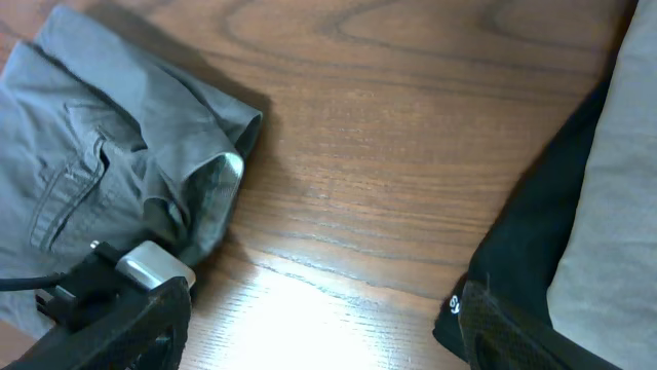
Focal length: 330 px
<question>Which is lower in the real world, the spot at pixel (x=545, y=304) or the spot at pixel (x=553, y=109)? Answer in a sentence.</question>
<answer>Of the spot at pixel (x=545, y=304) and the spot at pixel (x=553, y=109), the spot at pixel (x=553, y=109) is lower.</answer>
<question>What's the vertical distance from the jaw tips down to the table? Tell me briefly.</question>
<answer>The tool tip's height over the table is 203 mm.</answer>
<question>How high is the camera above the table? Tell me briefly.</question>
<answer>The camera is 296 mm above the table.</answer>
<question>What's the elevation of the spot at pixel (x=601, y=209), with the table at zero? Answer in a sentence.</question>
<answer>Measured up from the table, the spot at pixel (x=601, y=209) is at 36 mm.</answer>
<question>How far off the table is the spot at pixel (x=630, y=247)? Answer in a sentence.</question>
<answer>Measured up from the table, the spot at pixel (x=630, y=247) is at 42 mm.</answer>
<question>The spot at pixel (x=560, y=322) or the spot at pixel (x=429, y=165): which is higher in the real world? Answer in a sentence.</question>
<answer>Of the spot at pixel (x=560, y=322) and the spot at pixel (x=429, y=165), the spot at pixel (x=560, y=322) is higher.</answer>
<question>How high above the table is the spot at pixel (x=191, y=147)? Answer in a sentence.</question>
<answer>Relative to the table, the height of the spot at pixel (x=191, y=147) is 55 mm.</answer>
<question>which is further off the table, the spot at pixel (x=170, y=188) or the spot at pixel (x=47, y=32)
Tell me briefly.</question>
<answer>The one that's higher is the spot at pixel (x=170, y=188).</answer>
